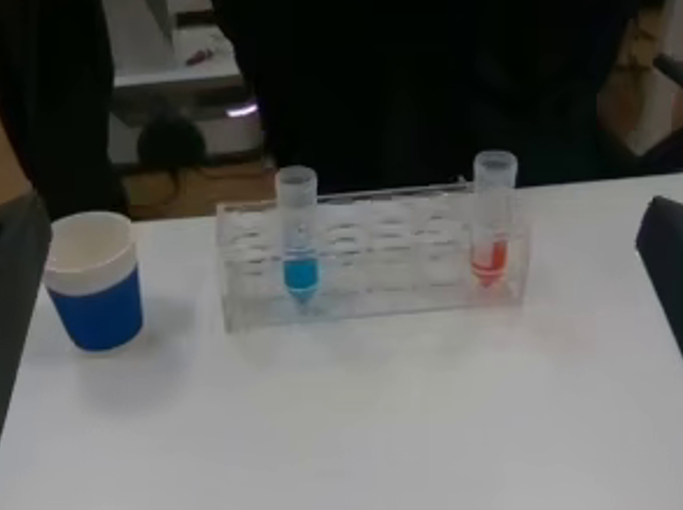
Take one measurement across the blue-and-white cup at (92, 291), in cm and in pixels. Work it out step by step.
Real size: about 10.6 cm
Endpoints: (84, 212), (99, 349)
Apparent size = sqrt((99 - 84)^2 + (349 - 212)^2) = 138 px
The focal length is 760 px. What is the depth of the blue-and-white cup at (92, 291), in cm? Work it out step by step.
Distance from the camera = focal length * real size / apparent size = 760 * 10.6 / 138 = 58.4 cm
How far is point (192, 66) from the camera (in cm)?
221.1
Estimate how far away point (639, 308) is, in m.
0.583
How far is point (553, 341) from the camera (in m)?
0.562
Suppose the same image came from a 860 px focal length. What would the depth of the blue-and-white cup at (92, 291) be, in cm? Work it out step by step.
Distance from the camera = focal length * real size / apparent size = 860 * 10.6 / 138 = 66.1 cm
